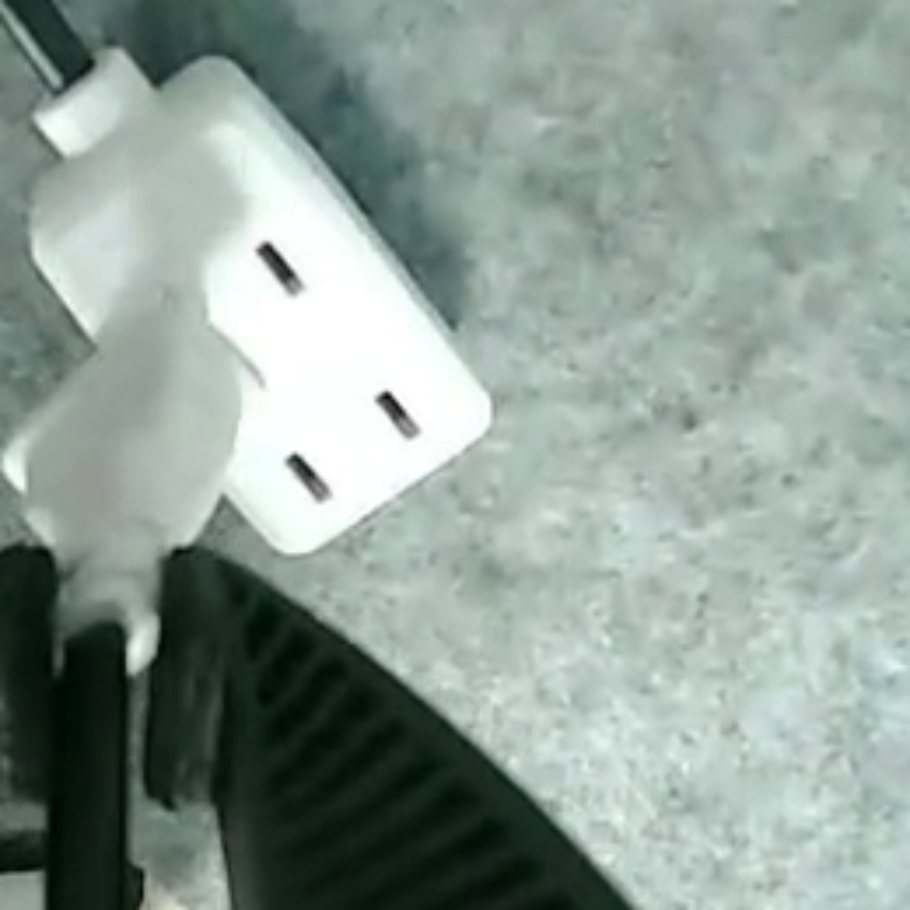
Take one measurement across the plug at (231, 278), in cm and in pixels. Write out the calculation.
Actual span ≈ 5.6 cm
Opposite edges: (70, 91), (408, 484)
Span in the image = sqrt((408 - 70)^2 + (484 - 91)^2) = 518 px
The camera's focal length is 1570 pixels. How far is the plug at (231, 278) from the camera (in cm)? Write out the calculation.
Depth = focal length * actual span / span in the image = 1570 * 5.6 / 518 = 17.0 cm
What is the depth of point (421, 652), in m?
0.199
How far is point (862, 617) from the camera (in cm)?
19.7
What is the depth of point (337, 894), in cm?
9.5
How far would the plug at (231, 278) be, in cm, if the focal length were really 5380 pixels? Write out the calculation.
Depth = focal length * actual span / span in the image = 5380 * 5.6 / 518 = 58.2 cm
